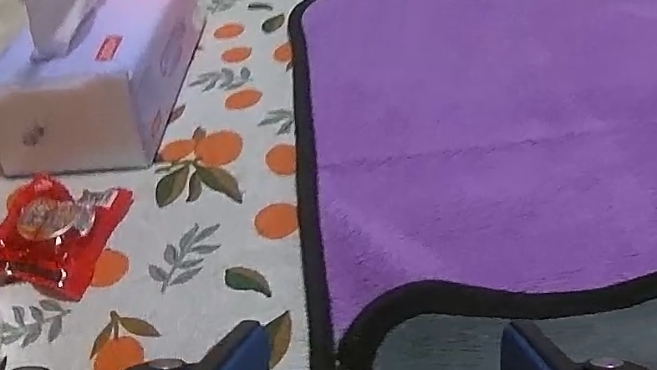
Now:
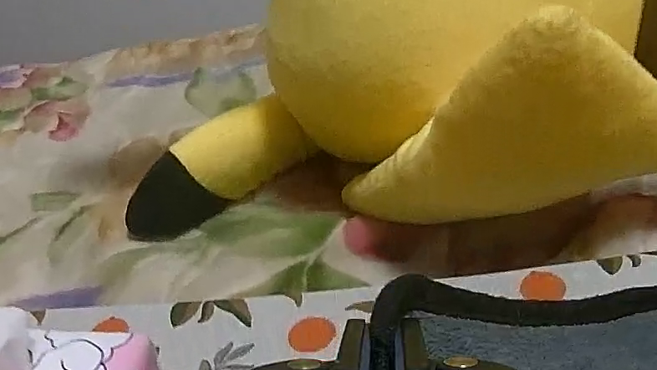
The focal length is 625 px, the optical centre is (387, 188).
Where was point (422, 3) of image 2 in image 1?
out of view
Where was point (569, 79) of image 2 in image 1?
out of view
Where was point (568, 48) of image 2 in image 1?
out of view
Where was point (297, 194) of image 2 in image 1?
out of view
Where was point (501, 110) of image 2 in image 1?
out of view
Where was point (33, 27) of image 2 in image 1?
out of view
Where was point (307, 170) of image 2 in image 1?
out of view
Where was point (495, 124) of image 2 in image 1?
out of view
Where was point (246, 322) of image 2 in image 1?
out of view
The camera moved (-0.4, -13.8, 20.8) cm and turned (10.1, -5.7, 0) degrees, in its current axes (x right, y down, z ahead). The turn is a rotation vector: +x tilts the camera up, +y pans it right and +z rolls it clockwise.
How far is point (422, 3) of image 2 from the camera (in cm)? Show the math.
Match in image 1: out of view, so can't triangulate
Depth by eye ≈ 29.8 cm
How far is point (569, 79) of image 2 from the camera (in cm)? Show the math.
Match in image 1: out of view, so can't triangulate
Depth by eye ≈ 24.6 cm
